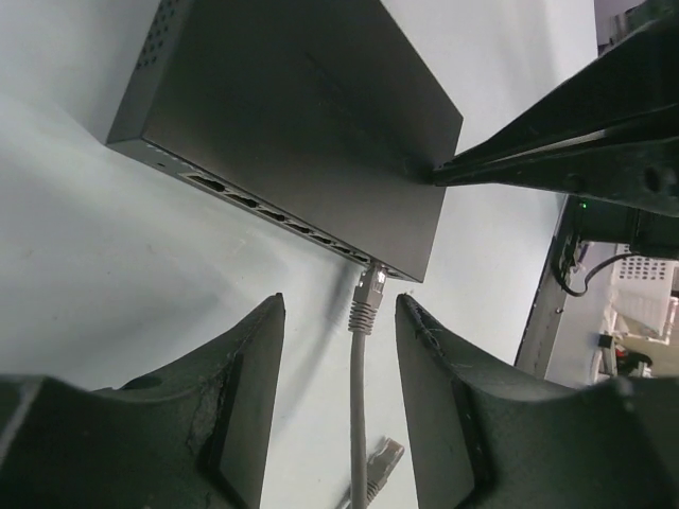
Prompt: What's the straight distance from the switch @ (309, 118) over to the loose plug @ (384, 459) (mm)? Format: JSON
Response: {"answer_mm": 208}

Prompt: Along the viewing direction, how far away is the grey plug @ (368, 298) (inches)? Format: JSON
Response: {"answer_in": 8.0}

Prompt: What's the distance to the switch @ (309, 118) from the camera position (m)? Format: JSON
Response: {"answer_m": 0.151}

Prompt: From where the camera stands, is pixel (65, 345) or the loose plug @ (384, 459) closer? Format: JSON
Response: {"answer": "pixel (65, 345)"}

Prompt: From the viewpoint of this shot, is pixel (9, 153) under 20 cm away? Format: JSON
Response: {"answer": true}

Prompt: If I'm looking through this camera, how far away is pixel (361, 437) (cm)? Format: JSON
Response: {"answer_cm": 18.2}

